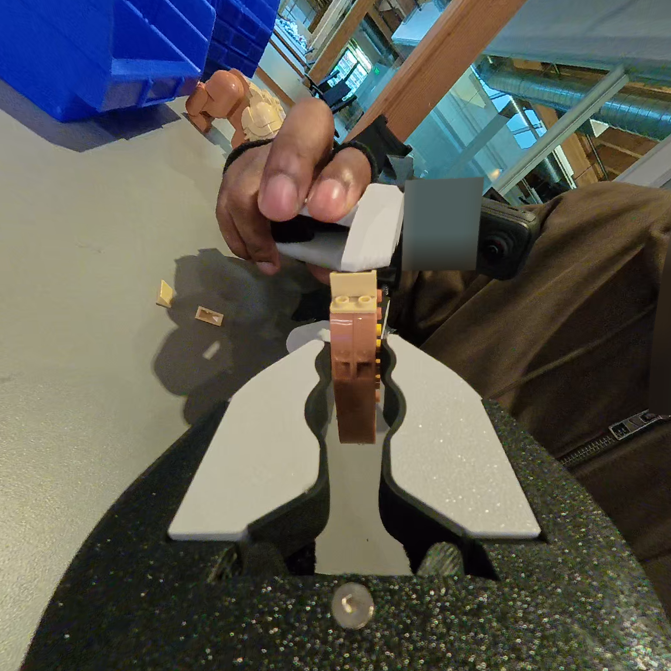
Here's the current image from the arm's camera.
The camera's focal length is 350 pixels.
Q: What is the true 3D distance from the spot at pixel (527, 3) to the spot at pixel (36, 9)? Measure in cm. Format: JSON
A: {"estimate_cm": 499}
Q: Give me the difference in range between the spot at pixel (502, 142) and the spot at pixel (36, 9), the first being farther. Measure in cm. Format: JSON
A: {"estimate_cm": 411}
Q: In this picture, how far from the camera is the spot at pixel (527, 3)? Measure in cm. Format: JSON
A: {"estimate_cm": 363}
Q: depth check: the spot at pixel (138, 155) beyond the spot at pixel (271, 84)? Format: JSON
A: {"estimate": false}
